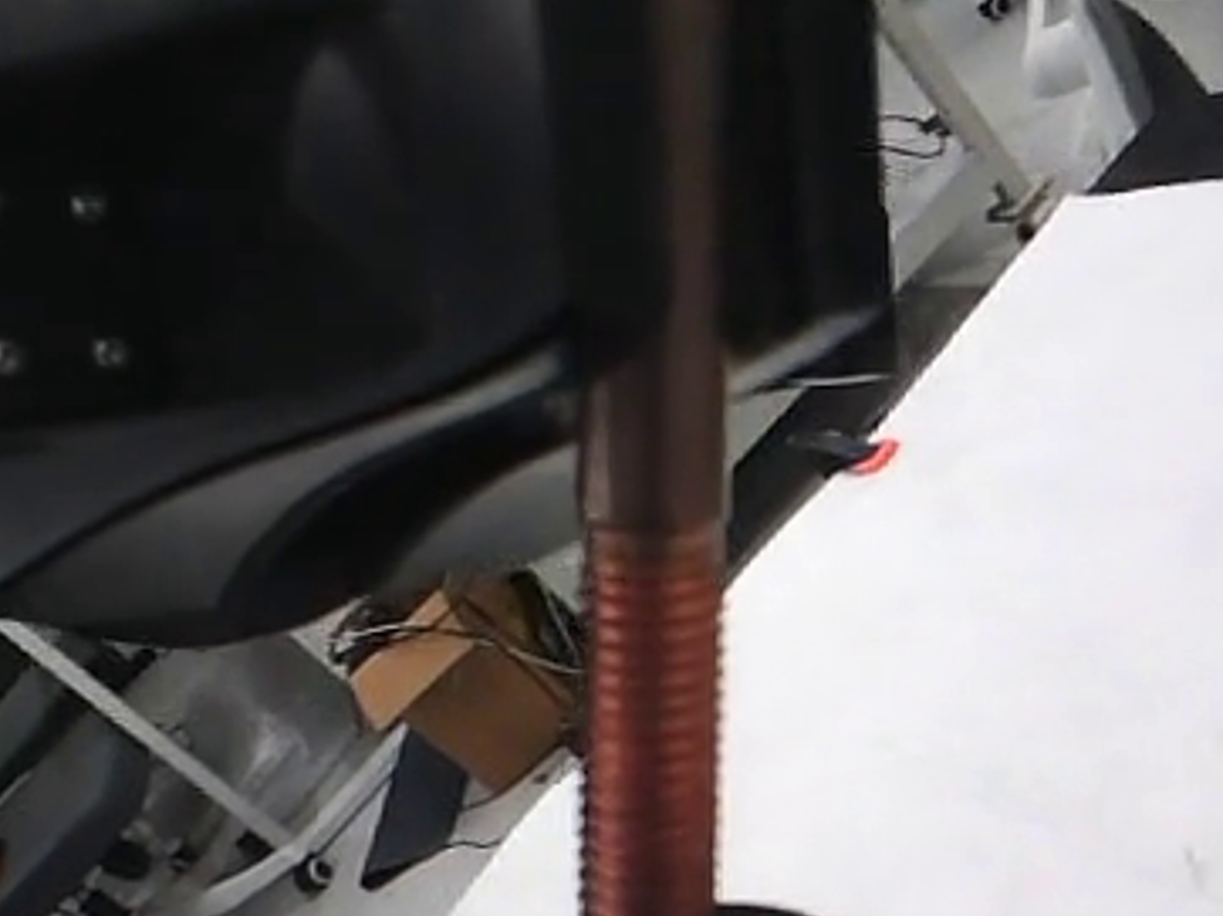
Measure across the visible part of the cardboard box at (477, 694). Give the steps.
Actual size ≈ 28.1 cm
Opposite edges: (410, 619), (538, 763)
Size in pixels = sqrt((538 - 410)^2 + (763 - 619)^2) = 193 px
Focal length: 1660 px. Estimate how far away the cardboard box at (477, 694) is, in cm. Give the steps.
Depth = focal length * actual size / size in pixels = 1660 * 28.1 / 193 = 241.7 cm
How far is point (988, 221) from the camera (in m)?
2.467
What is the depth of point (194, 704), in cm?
364.6
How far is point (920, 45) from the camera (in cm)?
238.3
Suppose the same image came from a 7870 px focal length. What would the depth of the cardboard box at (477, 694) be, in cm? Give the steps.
Depth = focal length * actual size / size in pixels = 7870 * 28.1 / 193 = 1145.8 cm
